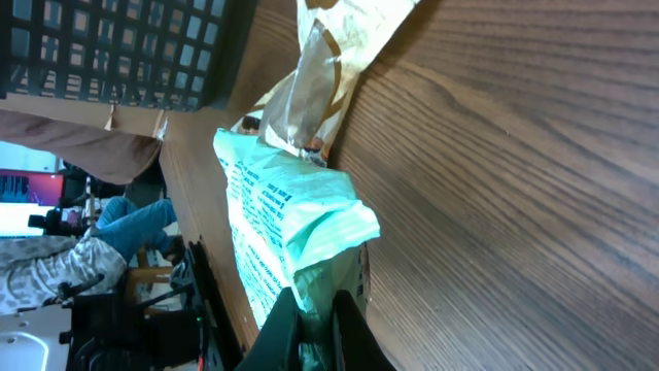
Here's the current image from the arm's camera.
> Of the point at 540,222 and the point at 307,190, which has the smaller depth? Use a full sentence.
In the depth comparison of the point at 540,222 and the point at 307,190, the closer one is the point at 307,190.
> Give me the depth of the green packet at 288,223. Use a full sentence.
The green packet at 288,223 appears at a camera distance of 9.1 cm.
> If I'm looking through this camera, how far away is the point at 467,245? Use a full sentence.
The depth of the point at 467,245 is 19.4 cm.
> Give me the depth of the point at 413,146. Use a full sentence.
In this image, the depth of the point at 413,146 is roughly 23.1 cm.
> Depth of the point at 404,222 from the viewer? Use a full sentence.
In this image, the depth of the point at 404,222 is roughly 23.1 cm.
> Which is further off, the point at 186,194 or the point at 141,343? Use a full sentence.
Looking at the point at 186,194 and the point at 141,343, the one further back is the point at 186,194.
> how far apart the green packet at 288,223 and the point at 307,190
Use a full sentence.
In the real scene, the green packet at 288,223 and the point at 307,190 are separated by 1.2 cm, point to point.
